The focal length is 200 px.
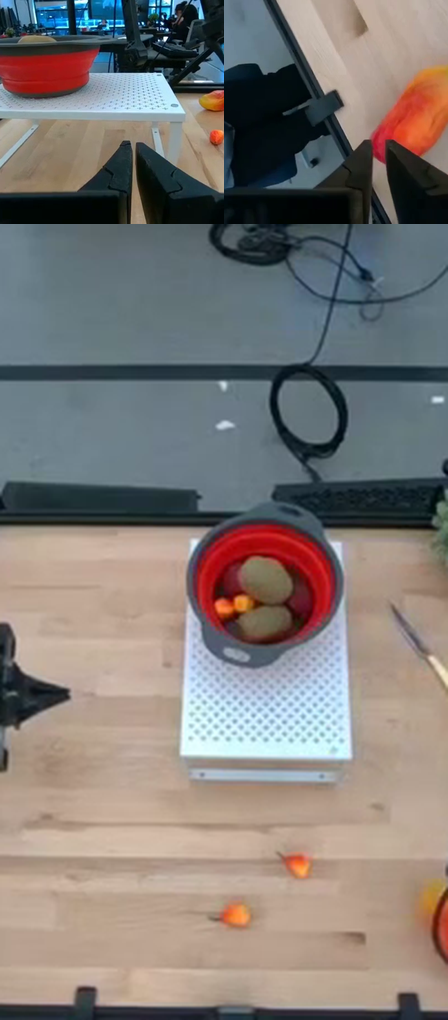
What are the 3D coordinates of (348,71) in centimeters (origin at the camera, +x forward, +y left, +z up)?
(24.3, -1.5, 4.9)

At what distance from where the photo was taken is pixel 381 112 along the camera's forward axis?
23.2 cm

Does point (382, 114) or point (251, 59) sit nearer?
point (382, 114)

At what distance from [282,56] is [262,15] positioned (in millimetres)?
299

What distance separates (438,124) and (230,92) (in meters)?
0.707

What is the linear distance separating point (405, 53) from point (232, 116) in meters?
0.637

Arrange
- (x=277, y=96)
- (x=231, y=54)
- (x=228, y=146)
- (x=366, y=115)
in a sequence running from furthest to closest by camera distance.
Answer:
(x=231, y=54)
(x=277, y=96)
(x=228, y=146)
(x=366, y=115)

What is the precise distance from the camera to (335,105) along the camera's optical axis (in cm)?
25.5

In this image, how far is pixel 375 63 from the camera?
0.224m

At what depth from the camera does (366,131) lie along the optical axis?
247 mm

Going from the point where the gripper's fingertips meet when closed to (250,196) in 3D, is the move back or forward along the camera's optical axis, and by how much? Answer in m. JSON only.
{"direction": "back", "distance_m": 0.071}

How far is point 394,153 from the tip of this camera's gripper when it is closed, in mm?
24

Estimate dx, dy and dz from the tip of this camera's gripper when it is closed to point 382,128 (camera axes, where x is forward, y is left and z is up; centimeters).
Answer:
(8.3, -2.2, 0.3)

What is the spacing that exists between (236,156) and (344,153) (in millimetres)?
517

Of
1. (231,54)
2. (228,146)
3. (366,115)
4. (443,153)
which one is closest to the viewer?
(443,153)

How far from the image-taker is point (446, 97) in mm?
158

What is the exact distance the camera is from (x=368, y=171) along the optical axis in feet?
0.225

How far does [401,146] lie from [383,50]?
0.153 meters

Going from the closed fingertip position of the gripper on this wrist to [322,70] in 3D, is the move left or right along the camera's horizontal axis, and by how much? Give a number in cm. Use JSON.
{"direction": "left", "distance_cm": 3.9}

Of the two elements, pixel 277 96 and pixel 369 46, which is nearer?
pixel 369 46

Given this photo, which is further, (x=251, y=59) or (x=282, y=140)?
(x=251, y=59)

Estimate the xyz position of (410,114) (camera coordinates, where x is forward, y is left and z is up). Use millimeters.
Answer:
(172, -66, -2)

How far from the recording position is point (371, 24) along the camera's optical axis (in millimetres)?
218

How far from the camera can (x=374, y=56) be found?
0.734ft

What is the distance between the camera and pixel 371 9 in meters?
0.215

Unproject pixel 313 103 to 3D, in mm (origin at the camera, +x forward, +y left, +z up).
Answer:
(270, 28, 11)

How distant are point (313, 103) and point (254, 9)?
1430 mm
